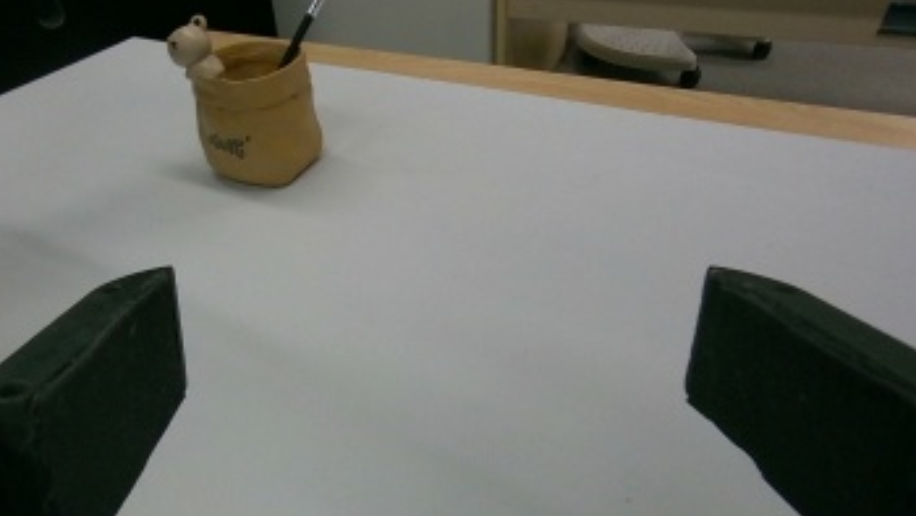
What's the actual width across the tan cup (inches)? Don't use digits.
Answer: three inches
Find the distance between the tan cup and the camera. Answer in inches. Don't use digits.
Answer: fourteen inches
